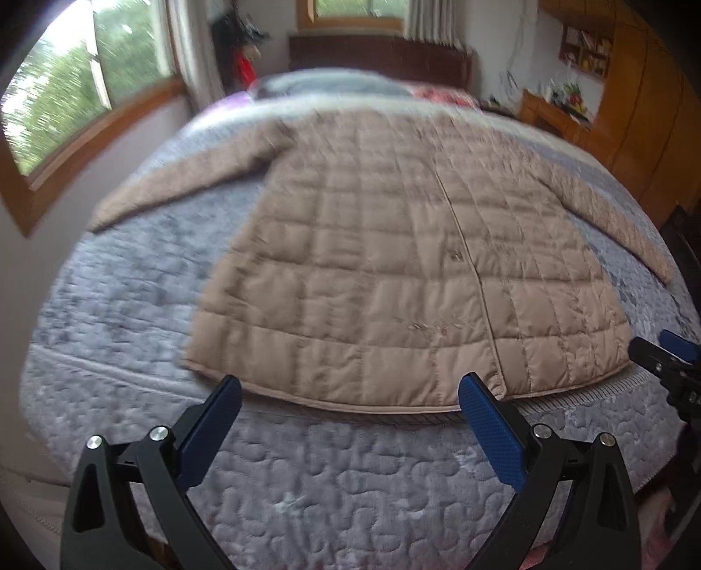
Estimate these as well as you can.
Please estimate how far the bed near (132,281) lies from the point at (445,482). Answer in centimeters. 39.2 cm.
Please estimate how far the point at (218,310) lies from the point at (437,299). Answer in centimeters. 18.8 cm.
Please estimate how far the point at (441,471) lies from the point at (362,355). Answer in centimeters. 11.2 cm.
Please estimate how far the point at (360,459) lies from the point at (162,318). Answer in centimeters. 23.2 cm.
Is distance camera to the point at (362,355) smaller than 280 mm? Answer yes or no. Yes.
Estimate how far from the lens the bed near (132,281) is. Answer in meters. 0.255 m.
